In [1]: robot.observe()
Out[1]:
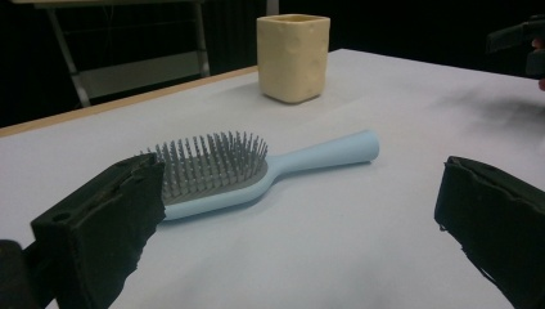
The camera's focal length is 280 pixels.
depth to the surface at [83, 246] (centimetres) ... 5.6
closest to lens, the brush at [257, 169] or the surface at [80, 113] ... brush at [257, 169]
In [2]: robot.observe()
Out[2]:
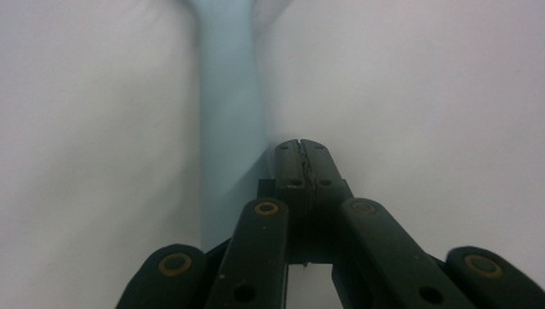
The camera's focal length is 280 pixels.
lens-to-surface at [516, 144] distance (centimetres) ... 11.7
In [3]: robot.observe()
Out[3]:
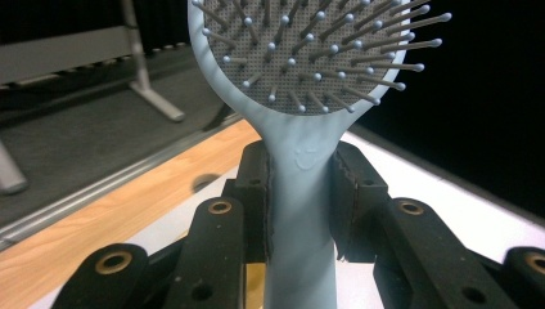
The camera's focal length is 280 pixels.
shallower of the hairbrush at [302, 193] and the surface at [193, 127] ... hairbrush at [302, 193]
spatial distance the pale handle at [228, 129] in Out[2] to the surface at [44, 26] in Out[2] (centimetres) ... 9.9
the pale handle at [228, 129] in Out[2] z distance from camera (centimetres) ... 10.0
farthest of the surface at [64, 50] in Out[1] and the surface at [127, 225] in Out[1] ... surface at [64, 50] in Out[1]
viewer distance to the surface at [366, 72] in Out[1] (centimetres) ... 55.2
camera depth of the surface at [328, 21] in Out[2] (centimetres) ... 11.8
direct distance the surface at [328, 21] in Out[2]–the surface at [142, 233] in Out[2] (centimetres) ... 12.2
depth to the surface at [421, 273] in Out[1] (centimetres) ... 17.3
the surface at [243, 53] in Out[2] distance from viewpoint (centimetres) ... 9.9
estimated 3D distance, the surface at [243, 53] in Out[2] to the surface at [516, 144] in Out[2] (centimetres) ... 12.0
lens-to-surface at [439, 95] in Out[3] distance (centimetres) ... 47.4
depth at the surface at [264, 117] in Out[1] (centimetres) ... 37.1
